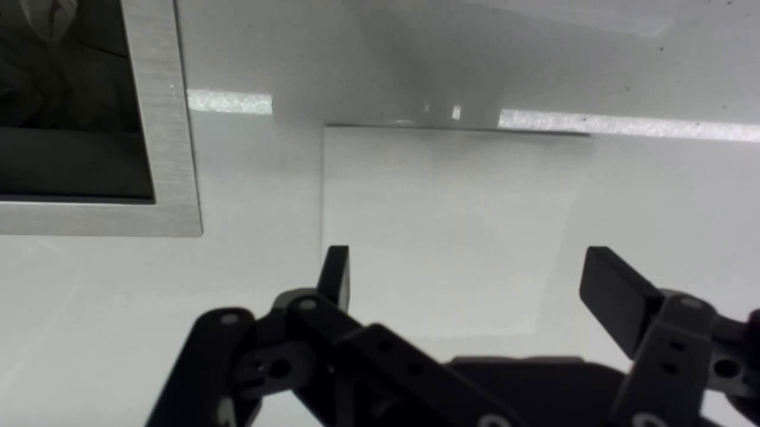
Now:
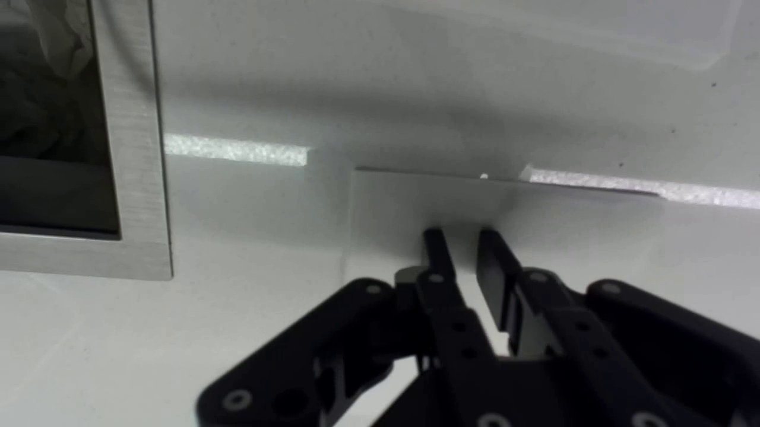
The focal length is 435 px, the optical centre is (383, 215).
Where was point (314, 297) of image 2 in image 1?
[326, 245]
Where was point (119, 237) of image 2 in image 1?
[153, 201]
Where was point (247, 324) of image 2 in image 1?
[269, 270]
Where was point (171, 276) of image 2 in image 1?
[201, 233]
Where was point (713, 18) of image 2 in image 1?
out of view
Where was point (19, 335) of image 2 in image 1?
[66, 291]
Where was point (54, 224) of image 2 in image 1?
[92, 192]
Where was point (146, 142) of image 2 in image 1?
[175, 116]
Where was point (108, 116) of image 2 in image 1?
[140, 95]
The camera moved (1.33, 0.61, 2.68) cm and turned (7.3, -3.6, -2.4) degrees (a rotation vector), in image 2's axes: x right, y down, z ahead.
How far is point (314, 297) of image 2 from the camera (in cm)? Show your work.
Match in image 1: (326, 245)
Lens distortion: small
Without the rotation = (326, 245) rotated by (-7.3, 3.6, 2.4) degrees = (351, 299)
Parallax in x = 351 - 314 = 37 px
Pixels from centre = 351 - 383 = -32 px
Depth = (focal length × move right - pixels from centre × move ahead) / parallax = (435 × 1.33 - (-32) × 2.68) / 37 = (578.55 - (-85.76)) / 37 = 664.31 / 37 = 18.0 cm
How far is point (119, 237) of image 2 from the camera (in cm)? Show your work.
Match in image 1: (153, 201)
Lens distortion: small
Without the rotation = (153, 201) rotated by (-7.3, 3.6, 2.4) degrees = (186, 247)
Parallax in x = 186 - 119 = 67 px
Pixels from centre = 186 - 383 = -197 px
Depth = (focal length × move right - pixels from centre × move ahead) / parallax = (435 × 1.33 - (-197) × 2.68) / 67 = (578.55 - (-527.96)) / 67 = 1106.51 / 67 = 16.5 cm
